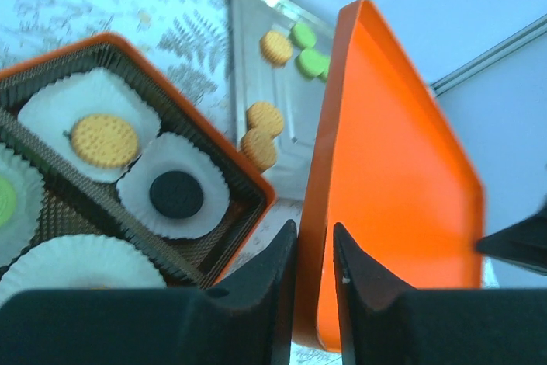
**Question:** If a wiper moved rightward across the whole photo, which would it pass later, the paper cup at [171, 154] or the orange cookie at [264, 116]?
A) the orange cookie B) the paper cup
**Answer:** A

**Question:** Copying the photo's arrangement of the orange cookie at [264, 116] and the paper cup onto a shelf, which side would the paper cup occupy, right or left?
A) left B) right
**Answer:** A

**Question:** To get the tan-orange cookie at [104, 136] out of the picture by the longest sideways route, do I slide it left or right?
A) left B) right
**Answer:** B

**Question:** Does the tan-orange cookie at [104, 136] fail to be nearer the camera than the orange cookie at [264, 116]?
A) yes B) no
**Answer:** B

